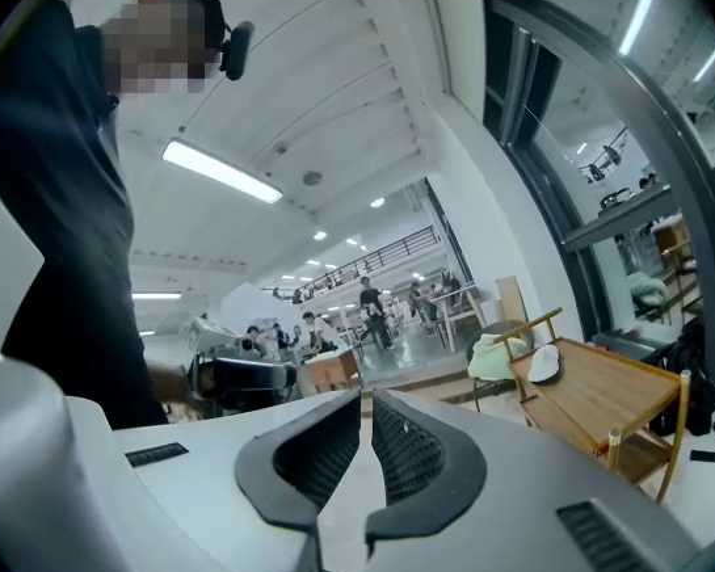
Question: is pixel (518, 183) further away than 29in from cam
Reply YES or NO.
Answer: YES

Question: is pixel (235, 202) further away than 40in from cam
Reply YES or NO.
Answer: YES

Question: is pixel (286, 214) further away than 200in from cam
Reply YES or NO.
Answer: NO

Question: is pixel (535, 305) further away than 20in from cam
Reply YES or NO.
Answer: YES

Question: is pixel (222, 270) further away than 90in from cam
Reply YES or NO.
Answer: YES

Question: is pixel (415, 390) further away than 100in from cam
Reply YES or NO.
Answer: NO

